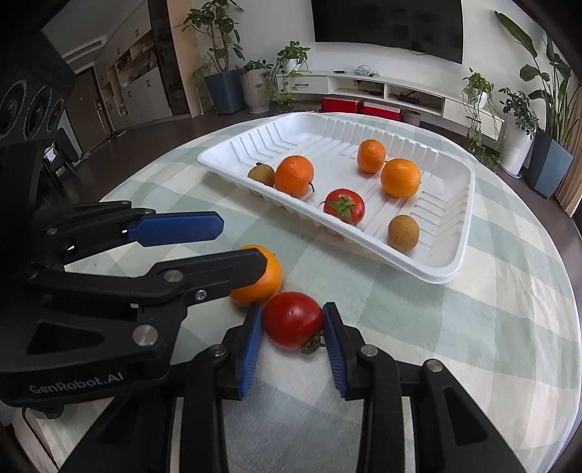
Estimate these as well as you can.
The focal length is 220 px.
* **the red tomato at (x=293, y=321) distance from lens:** 10.4 centimetres
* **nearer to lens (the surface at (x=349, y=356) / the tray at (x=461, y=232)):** the surface at (x=349, y=356)
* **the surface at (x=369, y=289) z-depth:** 13.7 centimetres
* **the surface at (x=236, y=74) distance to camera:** 175.4 centimetres
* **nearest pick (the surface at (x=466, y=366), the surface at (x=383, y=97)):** the surface at (x=466, y=366)
